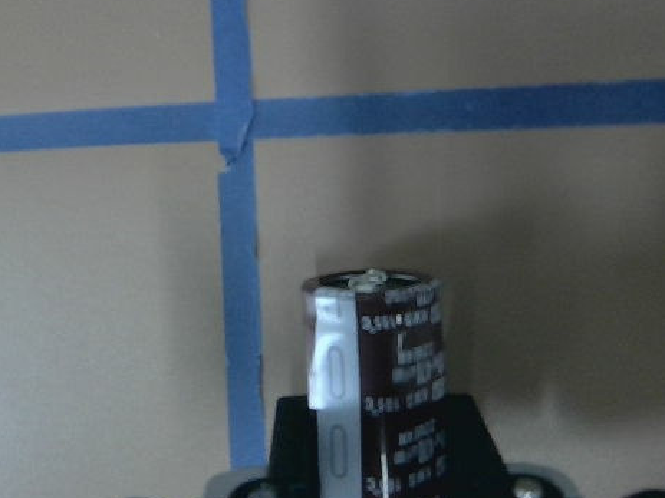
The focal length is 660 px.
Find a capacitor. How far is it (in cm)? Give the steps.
Pixel: (377, 368)
Endpoints: (311, 408), (441, 400)
Apparent size = √((441 − 311)² + (408 − 400)²) = 130 px
Actual size ≈ 2.7 cm
Depth = focal length × actual size / apparent size = 660 × 2.7 / 130 = 13.7 cm
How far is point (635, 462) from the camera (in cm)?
15.2
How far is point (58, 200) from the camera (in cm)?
18.0
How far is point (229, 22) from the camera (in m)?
0.167
